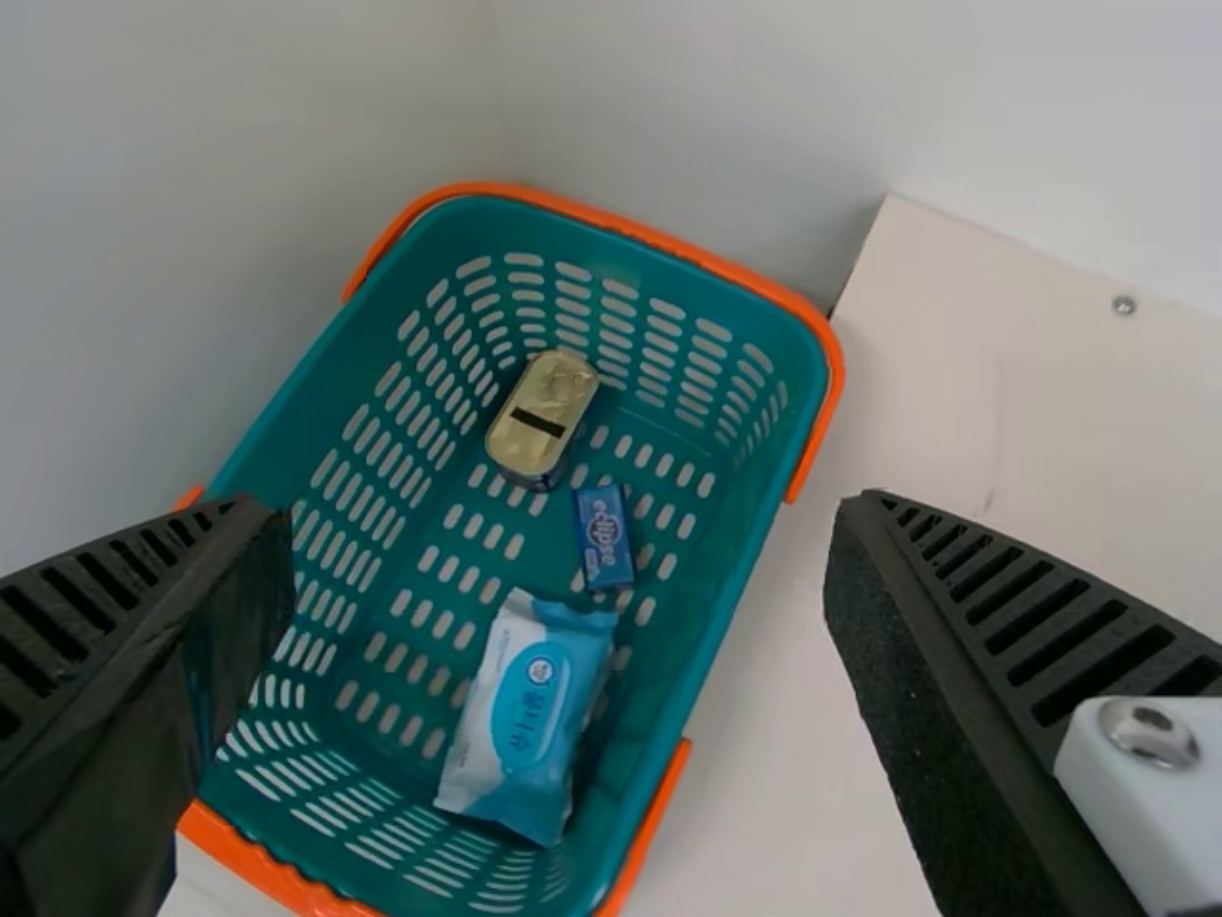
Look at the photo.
the blue box at 602,537 span across (centimetres): 3.5
the blue box at 602,537 major axis length (centimetres): 7.6
the blue box at 602,537 camera distance (centimetres): 54.3
